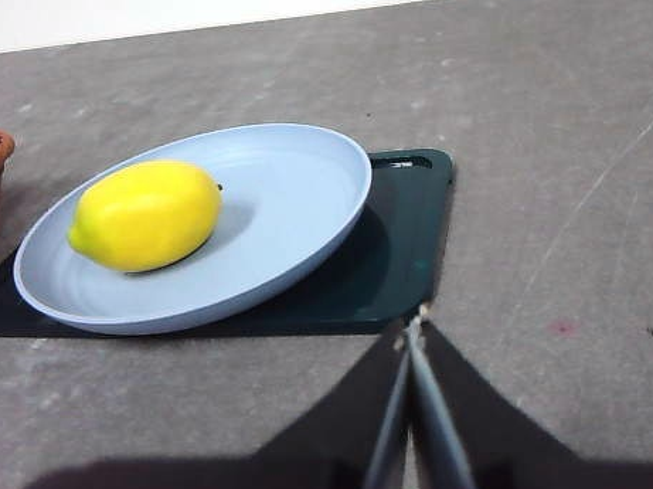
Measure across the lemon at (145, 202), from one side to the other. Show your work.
Real size: about 6.0 cm
Opposite edges: (145, 162), (145, 271)
Size in the image = 271 - 162 = 109 px
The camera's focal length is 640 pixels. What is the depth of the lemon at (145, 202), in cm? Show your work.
Distance = focal length * real size / size in the image = 640 * 6.0 / 109 = 35.2 cm
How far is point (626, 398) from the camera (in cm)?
25.4
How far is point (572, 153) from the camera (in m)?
0.412
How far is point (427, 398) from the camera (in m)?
0.104
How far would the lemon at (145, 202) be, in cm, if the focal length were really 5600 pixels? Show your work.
Distance = focal length * real size / size in the image = 5600 * 6.0 / 109 = 308.3 cm
